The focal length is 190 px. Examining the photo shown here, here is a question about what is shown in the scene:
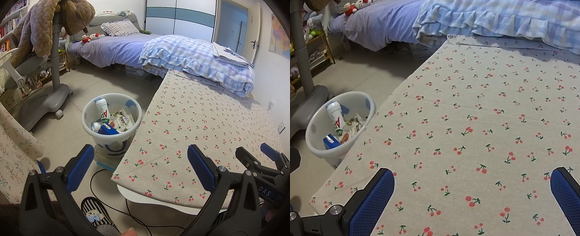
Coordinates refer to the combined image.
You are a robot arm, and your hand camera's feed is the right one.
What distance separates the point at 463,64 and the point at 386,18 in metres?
0.721

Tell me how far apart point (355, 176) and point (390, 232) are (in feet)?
0.337

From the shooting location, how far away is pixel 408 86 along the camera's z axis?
0.397m

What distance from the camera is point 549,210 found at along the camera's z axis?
0.164 meters

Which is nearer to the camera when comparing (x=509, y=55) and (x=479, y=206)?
(x=479, y=206)

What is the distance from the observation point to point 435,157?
25.4cm

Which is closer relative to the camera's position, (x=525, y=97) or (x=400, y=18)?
(x=525, y=97)

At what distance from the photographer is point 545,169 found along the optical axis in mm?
202

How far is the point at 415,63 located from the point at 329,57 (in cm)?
100.6

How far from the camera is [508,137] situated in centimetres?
25.3

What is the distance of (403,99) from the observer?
0.366 metres

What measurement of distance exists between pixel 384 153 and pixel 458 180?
0.393ft

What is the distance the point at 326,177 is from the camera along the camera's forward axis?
2.132 feet

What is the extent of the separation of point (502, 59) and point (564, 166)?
0.299 meters

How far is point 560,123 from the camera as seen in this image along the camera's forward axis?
24.8 centimetres

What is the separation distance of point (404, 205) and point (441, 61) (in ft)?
1.131

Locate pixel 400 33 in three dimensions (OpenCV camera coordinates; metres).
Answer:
(-0.192, -0.419, 0.872)

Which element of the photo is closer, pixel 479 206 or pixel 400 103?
pixel 479 206

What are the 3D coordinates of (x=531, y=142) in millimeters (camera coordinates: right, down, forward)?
(133, 36, 237)

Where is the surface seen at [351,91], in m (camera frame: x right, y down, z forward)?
(-0.211, -0.062, 0.437)

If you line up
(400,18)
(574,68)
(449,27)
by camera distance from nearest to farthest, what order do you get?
(574,68) < (449,27) < (400,18)

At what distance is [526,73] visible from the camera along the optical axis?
359mm

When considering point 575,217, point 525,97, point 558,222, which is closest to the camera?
point 575,217
